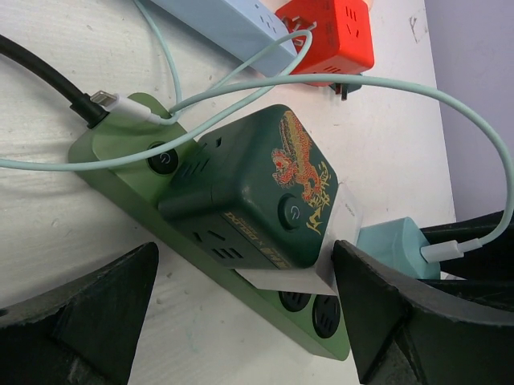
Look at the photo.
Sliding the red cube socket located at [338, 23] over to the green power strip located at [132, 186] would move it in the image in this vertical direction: down.
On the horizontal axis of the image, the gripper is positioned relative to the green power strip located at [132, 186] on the right.
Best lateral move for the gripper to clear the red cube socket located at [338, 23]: left.
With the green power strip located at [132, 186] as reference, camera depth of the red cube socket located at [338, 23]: farther.
